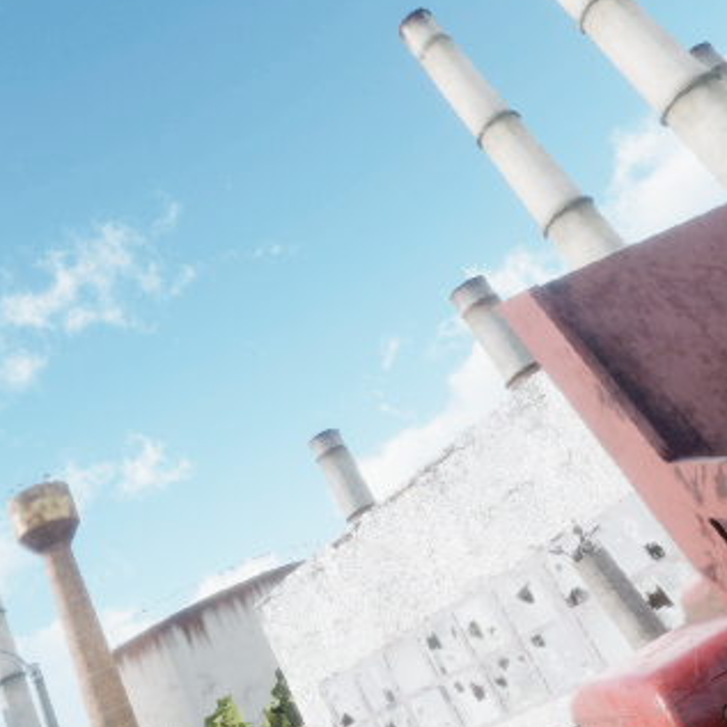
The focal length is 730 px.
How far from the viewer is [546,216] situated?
3503 centimetres

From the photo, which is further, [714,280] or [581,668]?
[581,668]

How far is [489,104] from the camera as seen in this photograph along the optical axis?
3712 centimetres

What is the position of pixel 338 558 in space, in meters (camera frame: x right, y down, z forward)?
(-0.69, 4.94, 18.66)

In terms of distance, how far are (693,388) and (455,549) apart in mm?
12911

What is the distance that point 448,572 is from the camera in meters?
16.3

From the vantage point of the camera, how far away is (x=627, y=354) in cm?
393

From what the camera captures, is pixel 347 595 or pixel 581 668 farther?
pixel 581 668

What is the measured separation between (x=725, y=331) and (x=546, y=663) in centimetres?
2549

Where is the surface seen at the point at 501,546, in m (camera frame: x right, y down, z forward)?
(2.79, 3.78, 15.33)

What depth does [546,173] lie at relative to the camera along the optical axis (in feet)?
116

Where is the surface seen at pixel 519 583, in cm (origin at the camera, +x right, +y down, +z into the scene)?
(586, 838, 2840)

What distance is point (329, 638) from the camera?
1909 cm

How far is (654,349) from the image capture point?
395 centimetres

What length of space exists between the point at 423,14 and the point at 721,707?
4105 cm

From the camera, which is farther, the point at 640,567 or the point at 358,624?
the point at 640,567

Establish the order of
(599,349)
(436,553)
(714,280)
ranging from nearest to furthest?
(599,349)
(714,280)
(436,553)

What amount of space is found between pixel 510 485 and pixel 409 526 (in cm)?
299

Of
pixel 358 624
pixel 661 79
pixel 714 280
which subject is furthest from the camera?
pixel 661 79

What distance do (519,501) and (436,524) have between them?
2250mm

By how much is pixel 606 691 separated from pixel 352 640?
1408cm

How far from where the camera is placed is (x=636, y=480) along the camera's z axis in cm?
354

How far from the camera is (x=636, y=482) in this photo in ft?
11.6
